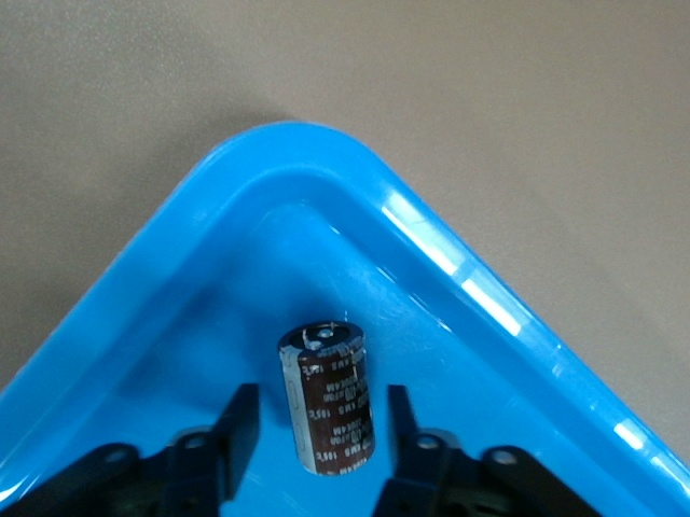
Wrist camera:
Input: So how far away from us is the surface at 535,273 in this picture?
A) 107 mm
B) 65 mm
C) 40 mm
D) 176 mm
Output: D
Input: Which has the larger depth value, the brown capacitor located at 333,392 or the surface at 618,81?
A) the brown capacitor located at 333,392
B) the surface at 618,81
Output: B
Input: The surface at 83,121 — depth?
A) 69 mm
B) 131 mm
Output: B
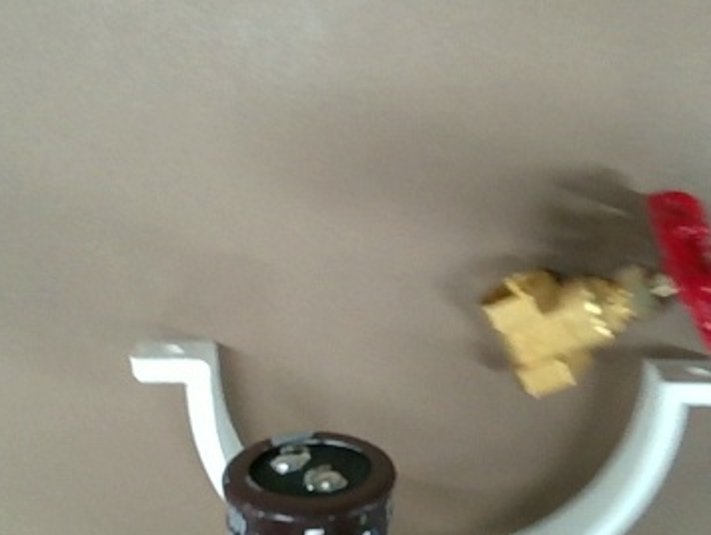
Input: So how far away from us is the red handle located at 695,267 in this picture?
A) 361 mm
B) 212 mm
Output: B
Input: Which has the larger depth value, the surface at 451,451 or the dark brown cylindrical capacitor located at 305,523?
A) the dark brown cylindrical capacitor located at 305,523
B) the surface at 451,451
Output: B
Input: The surface at 61,137 — depth?
A) 264 mm
B) 538 mm
Output: A
